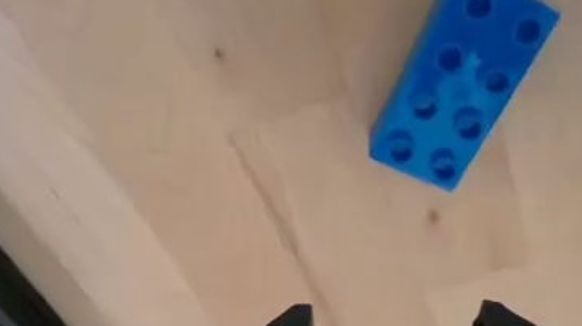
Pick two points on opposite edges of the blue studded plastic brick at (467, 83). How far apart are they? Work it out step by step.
Physical size ≈ 3.4 cm
Opposite edges: (410, 55), (505, 103)
Size in the image = √((505 − 410)² + (103 − 55)²) = 106 px
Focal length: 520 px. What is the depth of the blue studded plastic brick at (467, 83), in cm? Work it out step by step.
Distance from the camera = focal length × physical size ÷ size in the image = 520 × 3.4 ÷ 106 = 16.7 cm
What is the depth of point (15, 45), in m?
0.182
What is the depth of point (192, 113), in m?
0.193
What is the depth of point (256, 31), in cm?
17.6
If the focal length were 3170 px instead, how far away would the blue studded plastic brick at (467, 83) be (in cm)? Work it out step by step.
Distance from the camera = focal length × physical size ÷ size in the image = 3170 × 3.4 ÷ 106 = 101.7 cm
